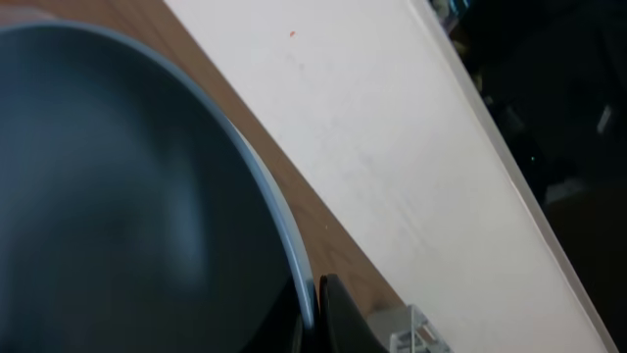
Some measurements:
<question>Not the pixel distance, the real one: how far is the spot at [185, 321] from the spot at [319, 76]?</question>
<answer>Close to 20.5 inches.</answer>
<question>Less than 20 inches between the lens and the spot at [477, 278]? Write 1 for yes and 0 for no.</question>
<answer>0</answer>
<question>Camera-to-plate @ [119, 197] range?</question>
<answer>Approximately 5.6 inches.</answer>
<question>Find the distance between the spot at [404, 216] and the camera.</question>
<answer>Looks like 27.6 inches.</answer>
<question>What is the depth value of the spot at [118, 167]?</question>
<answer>I'd say 5.5 inches.</answer>
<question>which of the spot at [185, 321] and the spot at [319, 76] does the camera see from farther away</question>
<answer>the spot at [319, 76]</answer>
